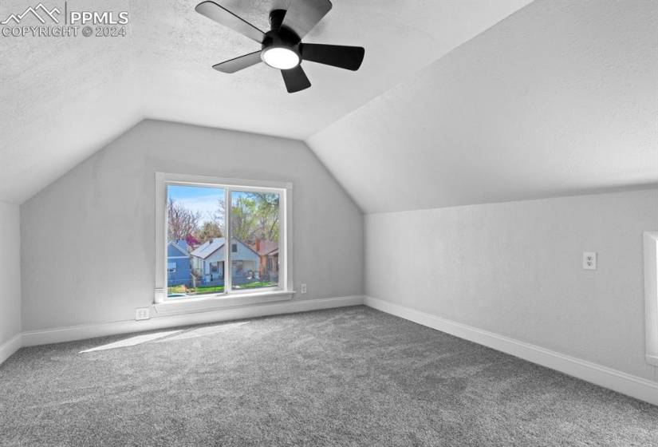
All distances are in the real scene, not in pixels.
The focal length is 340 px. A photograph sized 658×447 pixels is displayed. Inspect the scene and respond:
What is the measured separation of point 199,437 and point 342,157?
3471 millimetres

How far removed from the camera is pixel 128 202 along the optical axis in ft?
12.6

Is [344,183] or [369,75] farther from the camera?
[344,183]

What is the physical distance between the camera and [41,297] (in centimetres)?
344

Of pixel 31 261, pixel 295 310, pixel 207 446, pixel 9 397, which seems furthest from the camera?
pixel 295 310

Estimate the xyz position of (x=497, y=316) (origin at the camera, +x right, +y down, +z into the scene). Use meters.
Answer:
(1.65, 0.91, 3.35)

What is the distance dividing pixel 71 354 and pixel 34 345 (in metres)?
0.58

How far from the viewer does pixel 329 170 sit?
16.5 feet

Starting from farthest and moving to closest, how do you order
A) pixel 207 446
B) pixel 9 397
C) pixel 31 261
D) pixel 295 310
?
pixel 295 310
pixel 31 261
pixel 9 397
pixel 207 446

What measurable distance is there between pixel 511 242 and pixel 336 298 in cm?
260

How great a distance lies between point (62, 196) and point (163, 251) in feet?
3.68

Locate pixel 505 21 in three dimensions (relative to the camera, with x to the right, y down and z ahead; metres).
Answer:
(1.04, -1.19, 2.02)

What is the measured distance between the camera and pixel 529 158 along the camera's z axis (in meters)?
2.73

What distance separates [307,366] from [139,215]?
8.49ft

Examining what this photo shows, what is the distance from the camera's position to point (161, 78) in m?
2.91

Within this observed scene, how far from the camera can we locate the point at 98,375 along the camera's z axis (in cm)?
268

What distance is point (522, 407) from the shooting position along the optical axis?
7.19 feet

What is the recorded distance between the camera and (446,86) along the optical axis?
2.69 metres

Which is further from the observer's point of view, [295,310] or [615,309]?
[295,310]

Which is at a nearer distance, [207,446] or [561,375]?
[207,446]

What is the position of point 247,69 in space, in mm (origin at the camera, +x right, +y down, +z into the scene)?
(-660, -1245, 2771)

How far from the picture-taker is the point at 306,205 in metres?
4.91

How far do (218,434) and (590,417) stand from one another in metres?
2.22
